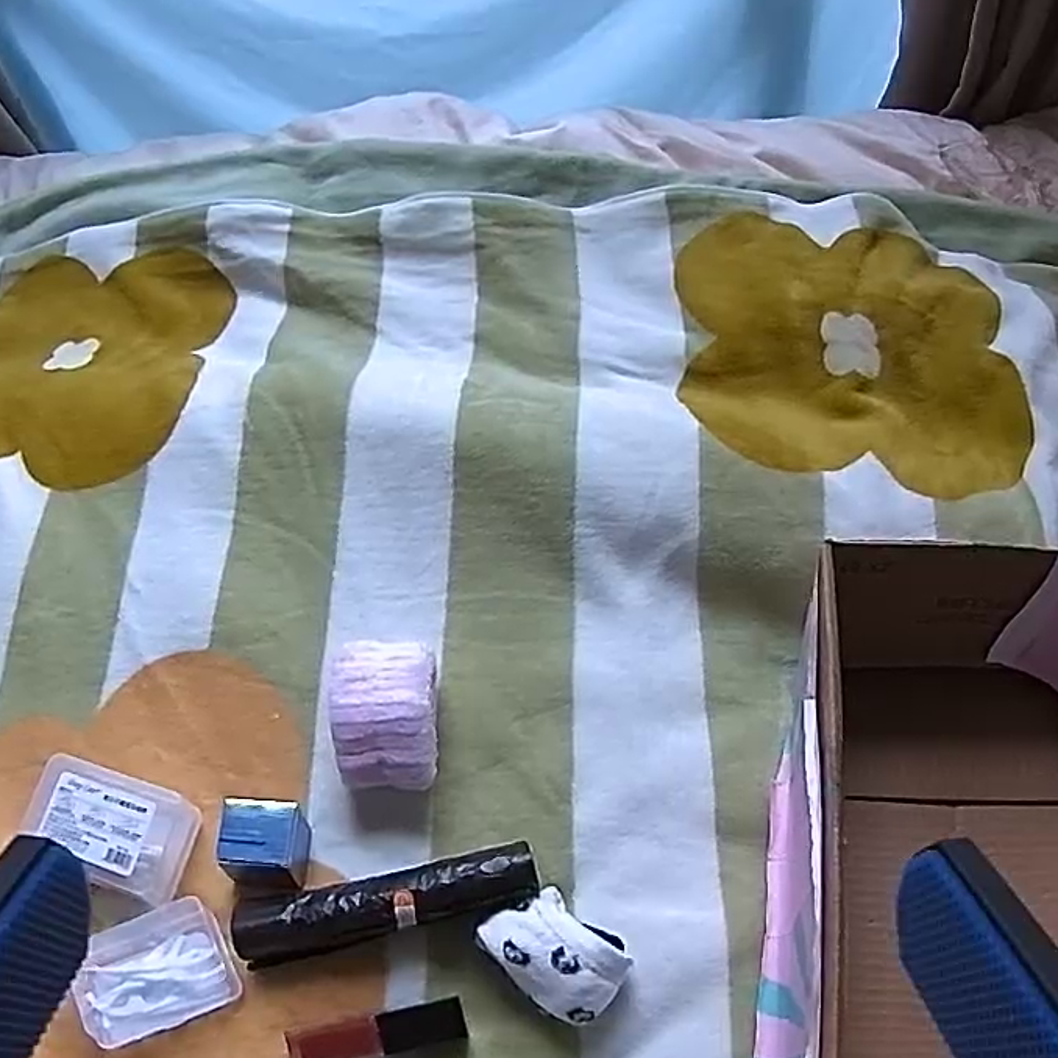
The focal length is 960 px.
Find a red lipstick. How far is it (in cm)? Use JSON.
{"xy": [376, 1033], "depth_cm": 39.3}
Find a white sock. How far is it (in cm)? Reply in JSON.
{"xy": [554, 952], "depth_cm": 39.2}
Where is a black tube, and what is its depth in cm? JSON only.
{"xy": [389, 902], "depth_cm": 41.9}
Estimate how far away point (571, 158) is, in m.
0.70
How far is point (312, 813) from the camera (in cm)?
47.9
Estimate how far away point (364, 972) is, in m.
0.42
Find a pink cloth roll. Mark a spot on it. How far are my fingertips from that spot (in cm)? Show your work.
Where the fingertips would meet: at (495, 835), depth: about 12.9 cm
Pink cloth roll: at (386, 717), depth: about 45.9 cm
Ahead = object depth - fingertip depth = 45.9 - 12.9 = 33.0 cm
Right of the fingertips: about -5.0 cm
Down from the fingertips: about 3.4 cm
Total distance = sqrt(ahead^2 + right^2 + down^2) = sqrt(33.0^2 + (-5.0)^2 + 3.4^2) = 33.5 cm
